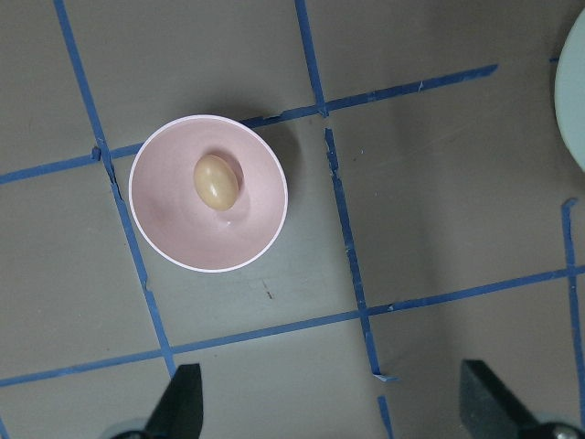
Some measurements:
Before approaching the egg, the arm must first move 93 mm left and 72 mm up.
Projected onto the approach axis, the distance from the fingertips to the egg comes to 272 mm.
